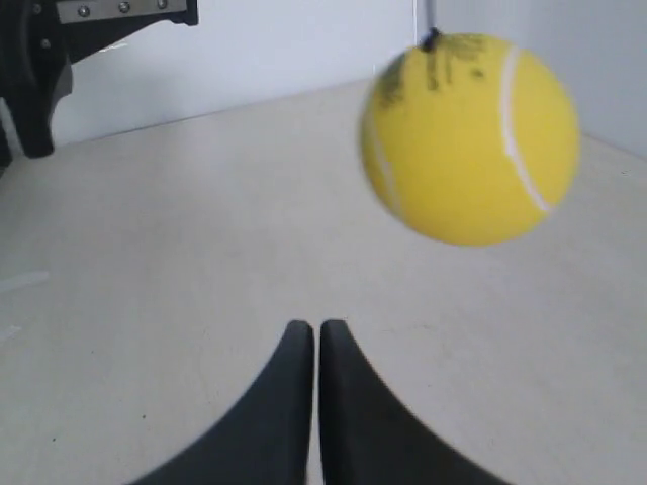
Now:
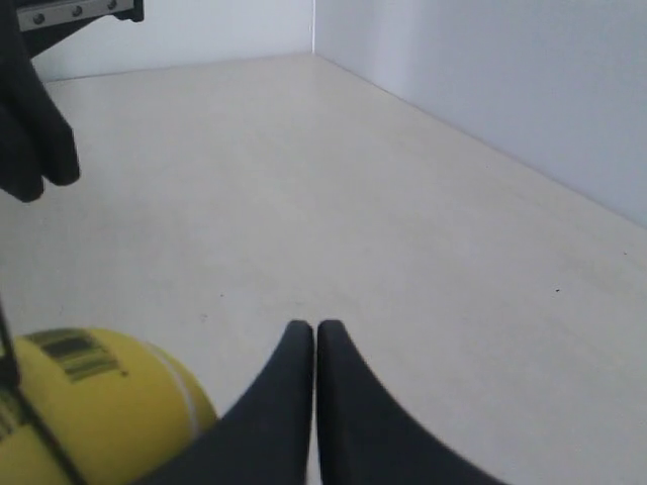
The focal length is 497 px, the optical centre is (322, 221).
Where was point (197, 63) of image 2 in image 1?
[296, 91]
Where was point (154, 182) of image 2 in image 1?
[268, 209]
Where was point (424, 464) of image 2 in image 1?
on the gripper
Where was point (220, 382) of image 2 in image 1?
hidden
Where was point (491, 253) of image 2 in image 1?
[634, 266]
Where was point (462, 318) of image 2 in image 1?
[609, 341]
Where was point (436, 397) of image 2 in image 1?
[589, 429]
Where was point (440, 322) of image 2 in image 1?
[583, 346]
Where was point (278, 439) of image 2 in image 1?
on the gripper
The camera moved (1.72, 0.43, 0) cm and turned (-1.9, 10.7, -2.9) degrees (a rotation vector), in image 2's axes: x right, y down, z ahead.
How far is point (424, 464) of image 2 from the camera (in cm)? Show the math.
Match in image 1: it moves with the camera, so can't triangulate
Depth by eye: about 6.3 cm
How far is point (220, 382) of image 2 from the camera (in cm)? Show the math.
Match in image 1: hidden, so can't triangulate
Depth by eye: about 28.7 cm
